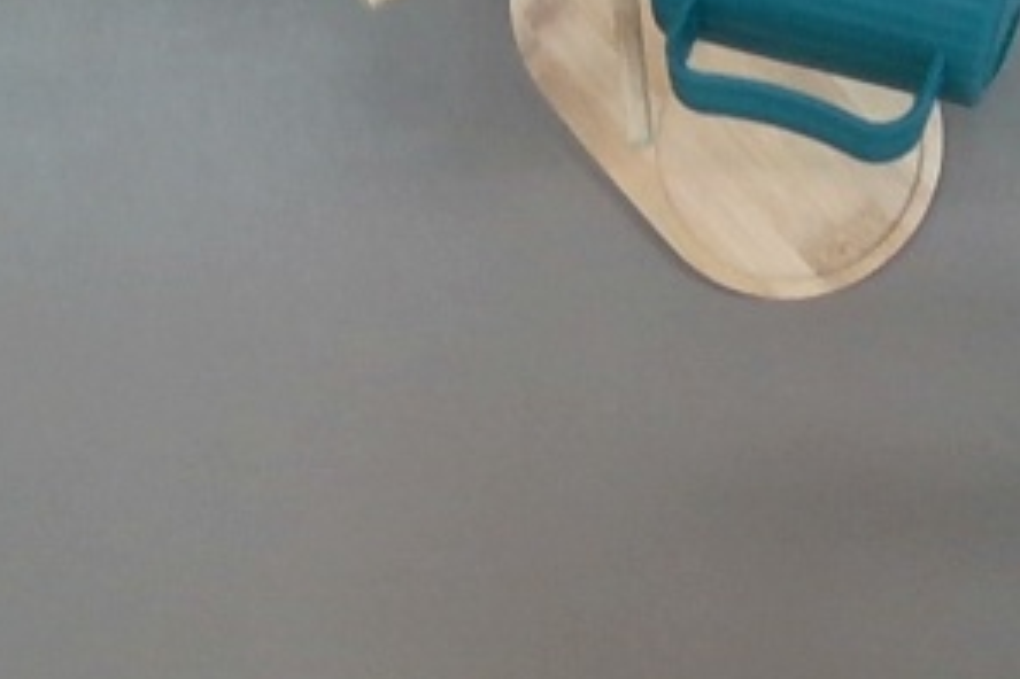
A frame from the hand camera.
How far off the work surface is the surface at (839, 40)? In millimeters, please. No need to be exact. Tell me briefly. The surface at (839, 40) is 248 millimeters above the work surface.
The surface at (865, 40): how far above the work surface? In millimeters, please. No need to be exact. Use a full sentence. Relative to the work surface, the height of the surface at (865, 40) is 252 millimeters.
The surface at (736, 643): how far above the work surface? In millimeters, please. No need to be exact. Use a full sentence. Measured up from the work surface, the surface at (736, 643) is at 0 millimeters.
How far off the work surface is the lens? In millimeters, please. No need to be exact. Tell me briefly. The camera is 616 millimeters above the work surface.
